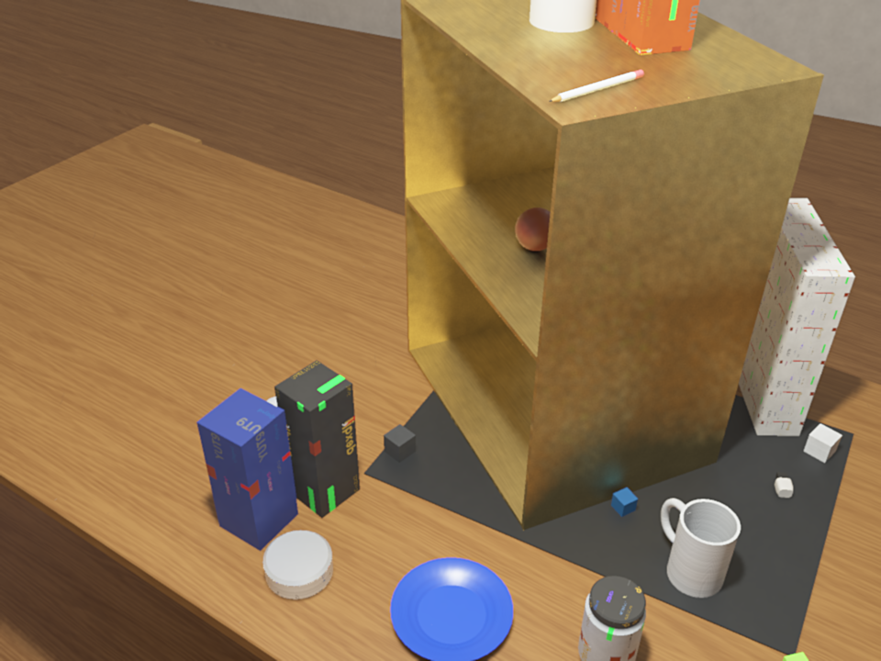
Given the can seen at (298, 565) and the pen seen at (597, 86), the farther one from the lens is the can.
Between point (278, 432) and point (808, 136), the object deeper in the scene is point (808, 136).
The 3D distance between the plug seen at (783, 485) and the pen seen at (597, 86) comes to 0.647m.
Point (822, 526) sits 1.198m from the camera.
